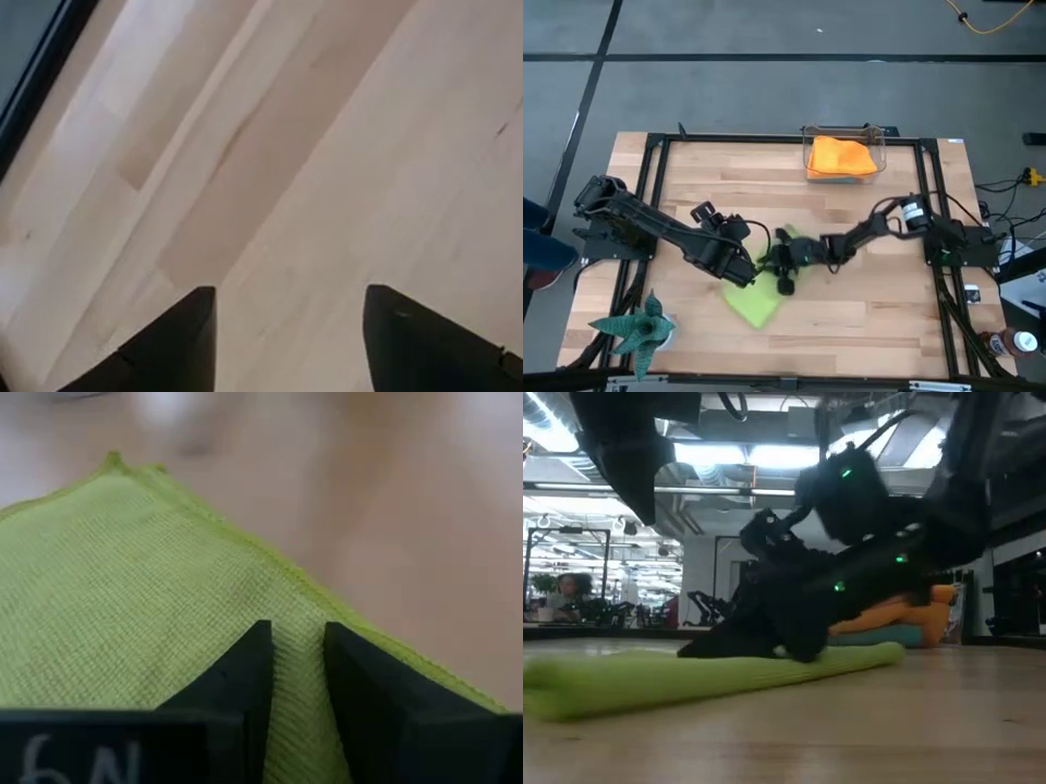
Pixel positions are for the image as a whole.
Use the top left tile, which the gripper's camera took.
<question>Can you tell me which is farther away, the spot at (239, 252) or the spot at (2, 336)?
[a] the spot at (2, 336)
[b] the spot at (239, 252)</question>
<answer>[a] the spot at (2, 336)</answer>
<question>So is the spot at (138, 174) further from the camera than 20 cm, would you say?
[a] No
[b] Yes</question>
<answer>[b] Yes</answer>
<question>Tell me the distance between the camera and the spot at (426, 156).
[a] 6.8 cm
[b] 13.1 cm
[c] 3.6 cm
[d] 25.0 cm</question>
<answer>[d] 25.0 cm</answer>
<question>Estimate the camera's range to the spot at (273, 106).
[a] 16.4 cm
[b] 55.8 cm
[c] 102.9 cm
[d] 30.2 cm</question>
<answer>[d] 30.2 cm</answer>
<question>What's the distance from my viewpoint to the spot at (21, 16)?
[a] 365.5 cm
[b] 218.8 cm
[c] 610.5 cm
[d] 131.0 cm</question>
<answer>[b] 218.8 cm</answer>
